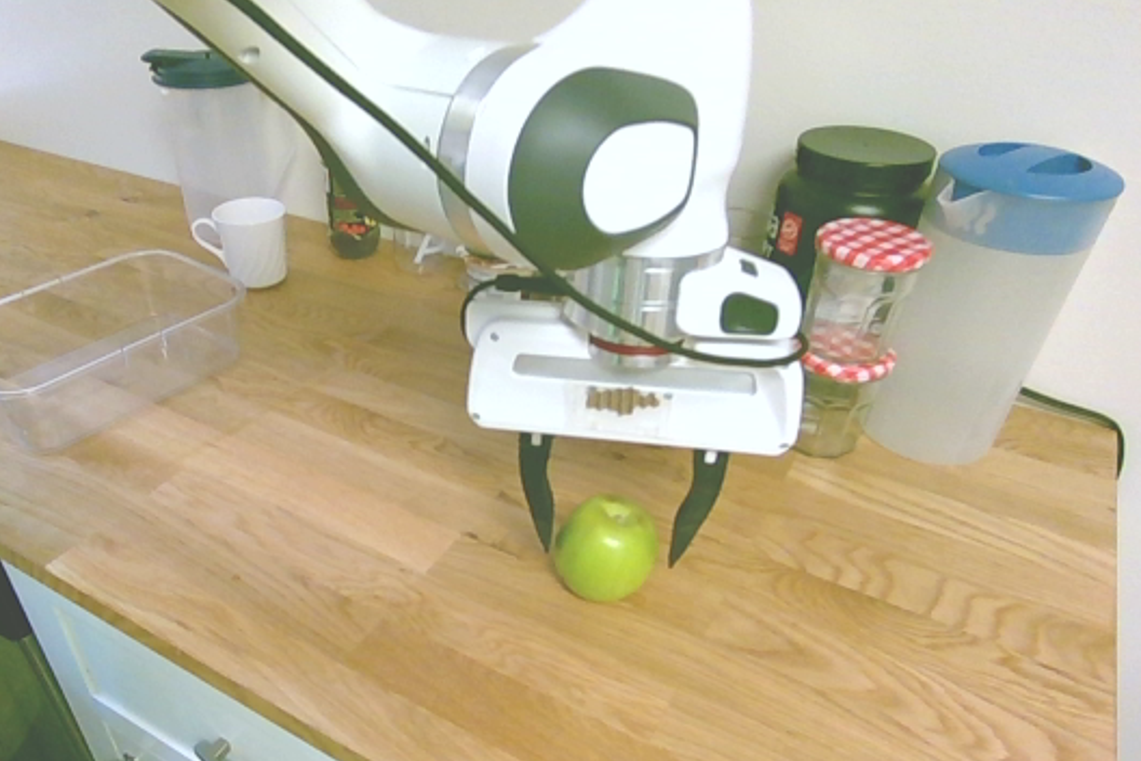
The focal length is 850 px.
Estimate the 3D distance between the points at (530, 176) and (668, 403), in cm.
20.1
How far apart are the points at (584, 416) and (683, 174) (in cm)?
17.2
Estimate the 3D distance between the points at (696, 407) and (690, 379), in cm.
1.8
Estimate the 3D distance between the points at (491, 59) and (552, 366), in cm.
18.7
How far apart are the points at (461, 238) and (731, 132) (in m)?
0.142
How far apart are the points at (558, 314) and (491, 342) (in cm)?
4.3
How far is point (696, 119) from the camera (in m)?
0.374
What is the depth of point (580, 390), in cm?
51.5
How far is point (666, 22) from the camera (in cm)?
37.2
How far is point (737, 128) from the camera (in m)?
0.415
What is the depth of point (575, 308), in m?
0.479
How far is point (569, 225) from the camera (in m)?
0.359
